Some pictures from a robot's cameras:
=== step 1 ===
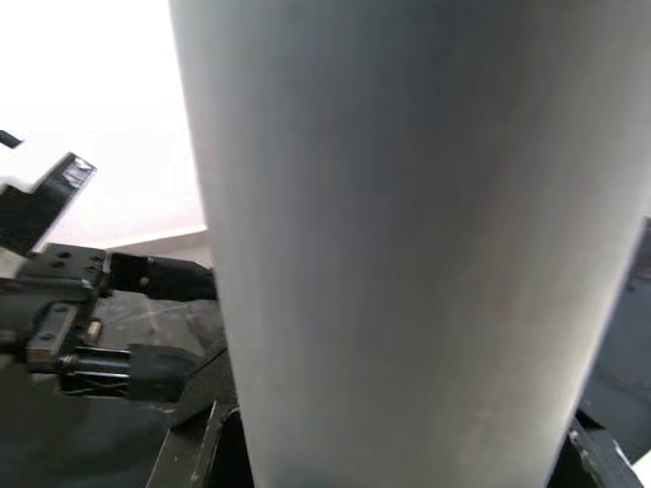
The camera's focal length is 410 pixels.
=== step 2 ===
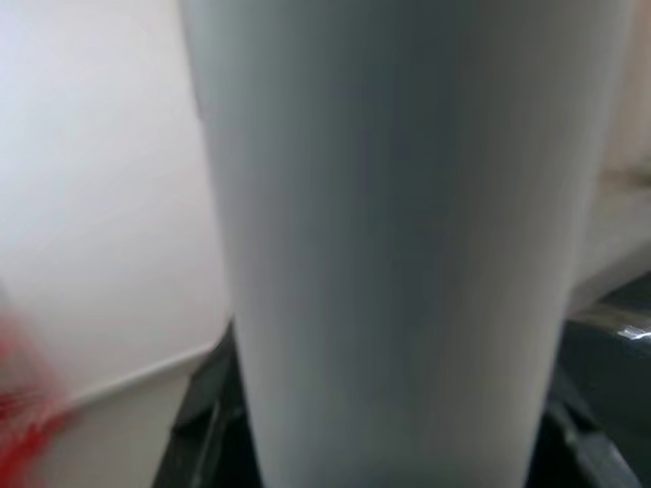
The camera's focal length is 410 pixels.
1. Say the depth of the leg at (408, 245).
Approx. 47 mm.
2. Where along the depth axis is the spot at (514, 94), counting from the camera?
Approx. 41 mm.
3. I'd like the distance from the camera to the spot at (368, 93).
Approx. 41 mm.
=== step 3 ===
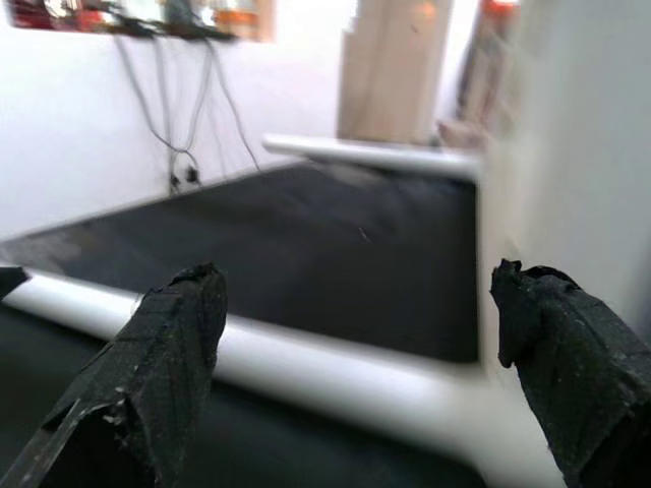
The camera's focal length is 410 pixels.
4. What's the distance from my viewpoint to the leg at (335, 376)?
Approx. 246 mm.
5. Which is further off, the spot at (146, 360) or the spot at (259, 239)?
The spot at (259, 239).
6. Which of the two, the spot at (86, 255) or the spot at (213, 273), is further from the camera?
The spot at (86, 255).
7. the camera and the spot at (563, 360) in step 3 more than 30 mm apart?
Yes.
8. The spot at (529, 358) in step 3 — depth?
Approx. 86 mm.
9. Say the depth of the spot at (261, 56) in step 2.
Approx. 43 mm.
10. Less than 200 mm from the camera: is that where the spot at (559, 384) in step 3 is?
Yes.
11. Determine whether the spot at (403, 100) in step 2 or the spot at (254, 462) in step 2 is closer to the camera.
The spot at (403, 100) in step 2.
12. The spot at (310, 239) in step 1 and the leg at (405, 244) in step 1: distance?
Approx. 10 mm.
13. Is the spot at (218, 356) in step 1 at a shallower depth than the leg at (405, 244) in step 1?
No.
